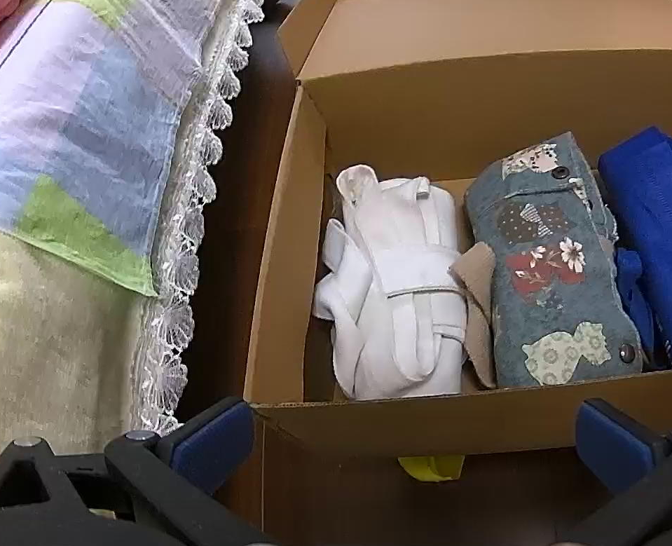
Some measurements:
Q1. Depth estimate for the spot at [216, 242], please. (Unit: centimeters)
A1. That's 59.8 centimeters.

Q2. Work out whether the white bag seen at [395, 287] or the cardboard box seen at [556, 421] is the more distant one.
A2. The white bag is further.

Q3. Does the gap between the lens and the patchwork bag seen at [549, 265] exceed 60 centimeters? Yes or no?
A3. no

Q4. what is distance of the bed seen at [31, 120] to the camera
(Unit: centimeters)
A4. Depth: 27.5 centimeters.

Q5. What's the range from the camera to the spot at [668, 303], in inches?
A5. I'd estimate 9.5 inches.

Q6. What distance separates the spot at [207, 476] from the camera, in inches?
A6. Approximately 4.3 inches.

